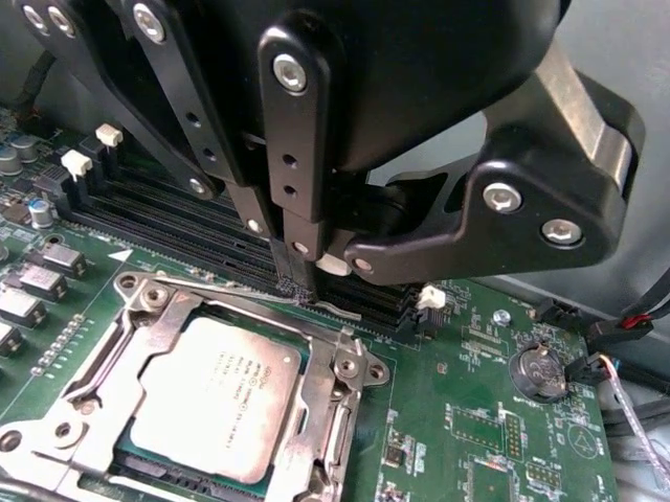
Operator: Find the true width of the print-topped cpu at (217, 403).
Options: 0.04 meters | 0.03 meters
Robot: 0.04 meters
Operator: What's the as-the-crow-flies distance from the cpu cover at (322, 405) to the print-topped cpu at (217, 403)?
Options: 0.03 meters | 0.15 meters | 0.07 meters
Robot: 0.03 meters
